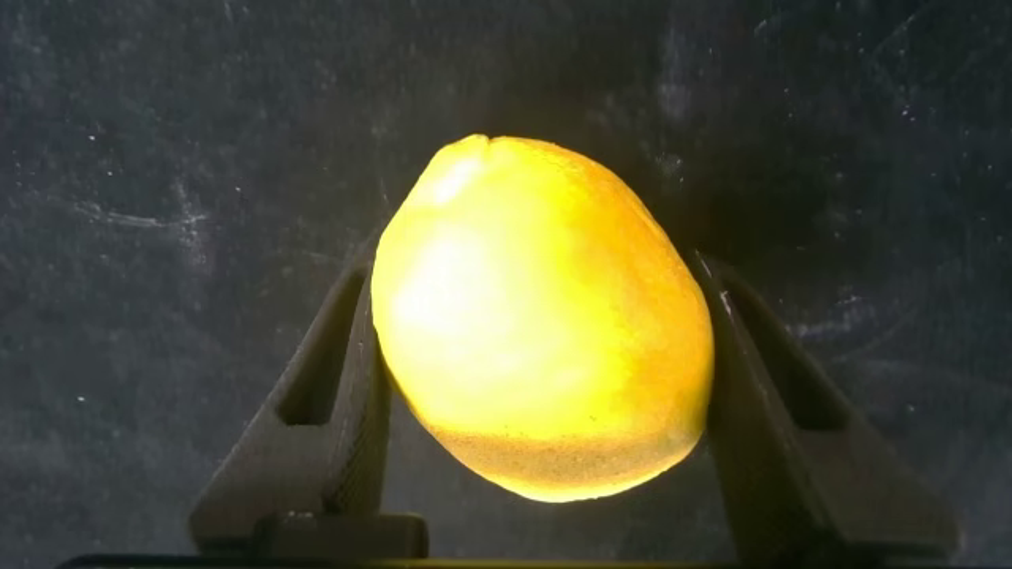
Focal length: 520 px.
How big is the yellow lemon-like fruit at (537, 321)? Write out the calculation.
Physical size ≈ 7.0 cm
Edge pixels: (433, 158), (641, 483)
Apparent size = sqrt((641 - 433)^2 + (483 - 158)^2) = 386 px
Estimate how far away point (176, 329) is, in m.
0.137
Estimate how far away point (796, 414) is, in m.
0.085
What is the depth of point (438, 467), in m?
0.163
